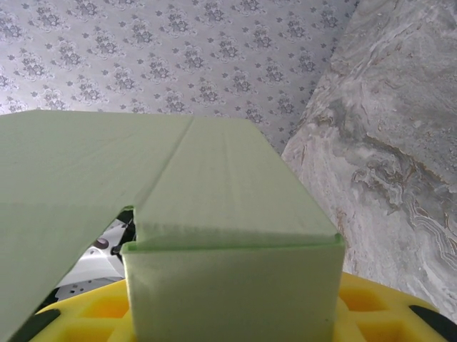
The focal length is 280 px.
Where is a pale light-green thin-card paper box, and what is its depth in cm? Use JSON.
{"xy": [233, 259], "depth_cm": 5.0}
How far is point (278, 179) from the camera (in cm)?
7.5
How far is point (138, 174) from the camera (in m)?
0.07
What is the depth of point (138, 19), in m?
0.63
